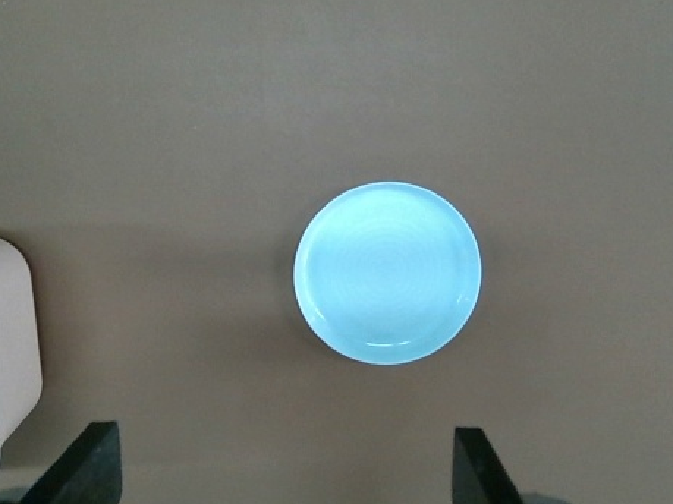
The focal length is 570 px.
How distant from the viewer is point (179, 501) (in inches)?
24.30

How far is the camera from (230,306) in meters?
0.58

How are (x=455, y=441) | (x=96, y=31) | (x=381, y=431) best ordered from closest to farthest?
(x=455, y=441) → (x=96, y=31) → (x=381, y=431)

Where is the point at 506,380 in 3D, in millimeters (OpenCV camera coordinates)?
(178, 135, 602)

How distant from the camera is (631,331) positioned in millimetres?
596

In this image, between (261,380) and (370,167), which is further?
(261,380)

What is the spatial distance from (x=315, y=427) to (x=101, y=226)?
0.30 metres

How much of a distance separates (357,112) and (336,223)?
0.11 m

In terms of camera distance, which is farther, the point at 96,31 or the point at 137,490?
the point at 137,490

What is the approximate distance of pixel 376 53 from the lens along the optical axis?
53.9cm

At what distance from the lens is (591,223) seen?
22.59 inches

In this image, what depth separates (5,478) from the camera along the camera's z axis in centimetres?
60.8

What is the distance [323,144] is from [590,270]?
301 mm

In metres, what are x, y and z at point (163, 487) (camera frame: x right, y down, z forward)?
(-0.187, 0.253, 0.614)

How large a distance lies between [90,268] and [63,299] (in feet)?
0.14

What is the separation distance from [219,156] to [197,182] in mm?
34

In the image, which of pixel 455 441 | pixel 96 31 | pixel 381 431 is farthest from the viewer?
pixel 381 431

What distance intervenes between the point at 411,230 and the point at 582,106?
0.680ft

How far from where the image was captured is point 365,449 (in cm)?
61.2

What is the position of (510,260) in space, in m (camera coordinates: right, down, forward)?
(0.177, 0.008, 0.579)

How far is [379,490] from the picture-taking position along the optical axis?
62.0cm

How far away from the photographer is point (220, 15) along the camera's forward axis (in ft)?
1.74

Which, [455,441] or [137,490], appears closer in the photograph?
[455,441]
